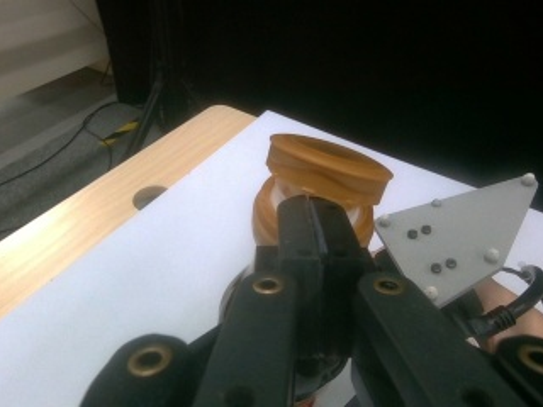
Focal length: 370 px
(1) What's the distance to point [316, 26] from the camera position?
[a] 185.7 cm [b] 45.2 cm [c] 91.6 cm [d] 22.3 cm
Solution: c
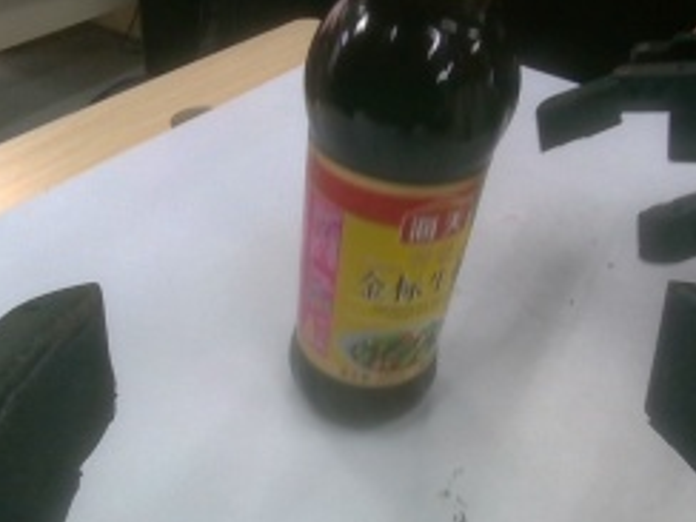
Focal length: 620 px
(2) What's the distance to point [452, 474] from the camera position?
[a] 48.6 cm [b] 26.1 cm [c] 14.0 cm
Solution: b
